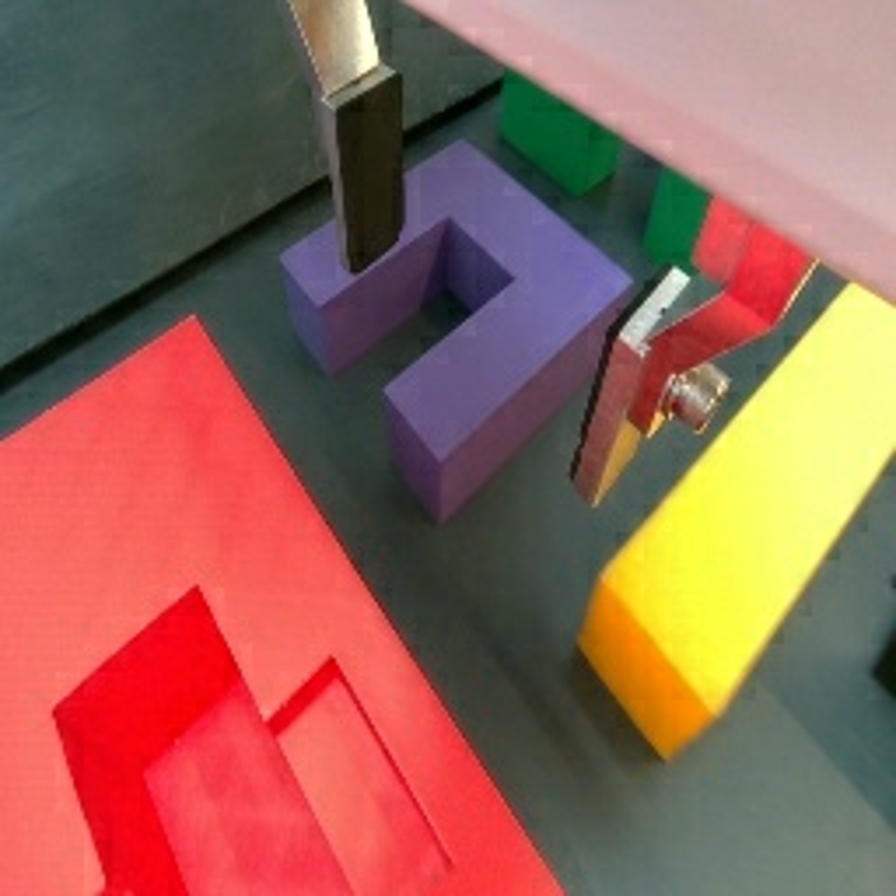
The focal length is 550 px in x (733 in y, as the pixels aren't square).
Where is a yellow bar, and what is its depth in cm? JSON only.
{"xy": [684, 614], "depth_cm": 14.2}
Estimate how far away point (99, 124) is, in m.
0.23
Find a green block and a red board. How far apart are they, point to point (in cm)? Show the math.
Green block: at (575, 152), depth: about 27.2 cm
Red board: at (159, 481), depth: about 14.0 cm
Gap across the image: about 18.3 cm
Depth gap = 27.2 - 14.0 = 13.2 cm
Total distance = sqrt(gap across the image^2 + depth gap^2) = sqrt(18.3^2 + 13.2^2) = 22.6 cm
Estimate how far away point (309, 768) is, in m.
0.12
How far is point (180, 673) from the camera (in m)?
0.14
